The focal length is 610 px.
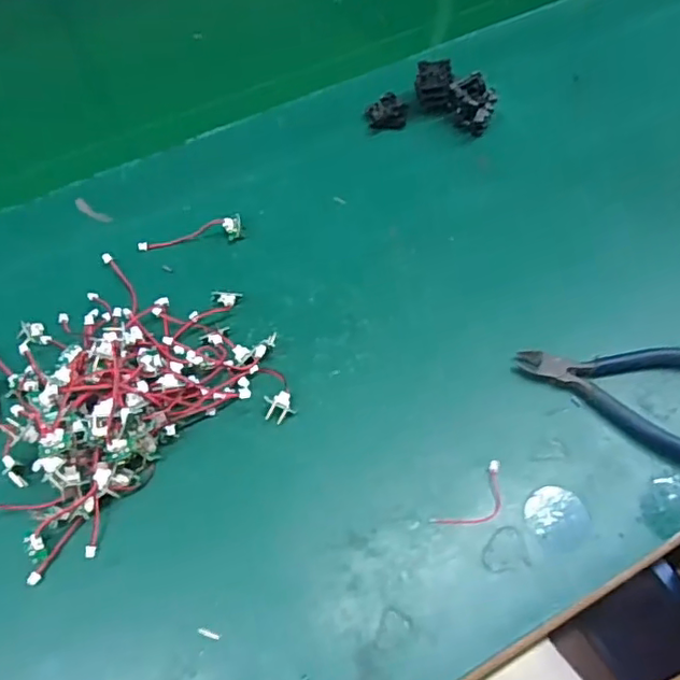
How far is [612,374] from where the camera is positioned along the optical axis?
12.44 inches

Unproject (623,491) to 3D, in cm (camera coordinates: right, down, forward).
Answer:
(13.5, 7.2, 29.0)

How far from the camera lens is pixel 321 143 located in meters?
0.411

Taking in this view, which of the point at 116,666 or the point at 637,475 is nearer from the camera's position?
the point at 116,666

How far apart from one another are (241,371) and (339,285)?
8.0cm

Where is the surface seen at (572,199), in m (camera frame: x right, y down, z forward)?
(0.150, -0.091, 0.391)

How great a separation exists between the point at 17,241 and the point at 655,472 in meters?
0.378

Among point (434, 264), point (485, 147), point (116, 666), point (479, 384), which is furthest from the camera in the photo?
point (485, 147)

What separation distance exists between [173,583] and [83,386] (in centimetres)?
10.2

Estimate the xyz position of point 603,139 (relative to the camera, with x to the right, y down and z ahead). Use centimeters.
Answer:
(18.3, -14.0, 42.2)

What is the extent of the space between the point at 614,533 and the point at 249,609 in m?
0.170

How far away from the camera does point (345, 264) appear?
0.362 meters

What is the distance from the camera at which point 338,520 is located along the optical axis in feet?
0.941

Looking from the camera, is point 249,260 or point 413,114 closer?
point 249,260

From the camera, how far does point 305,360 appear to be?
12.91 inches

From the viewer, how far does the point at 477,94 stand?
403mm

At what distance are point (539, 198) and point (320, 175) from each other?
143mm

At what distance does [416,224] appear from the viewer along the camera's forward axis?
376 millimetres

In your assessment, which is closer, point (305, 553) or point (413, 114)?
point (305, 553)

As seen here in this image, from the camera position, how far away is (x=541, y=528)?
0.921 ft

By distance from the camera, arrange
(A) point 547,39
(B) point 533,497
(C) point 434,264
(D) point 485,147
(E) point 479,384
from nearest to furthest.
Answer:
(B) point 533,497
(E) point 479,384
(C) point 434,264
(D) point 485,147
(A) point 547,39

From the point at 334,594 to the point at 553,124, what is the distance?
34.5 centimetres

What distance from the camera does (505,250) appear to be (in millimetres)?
368
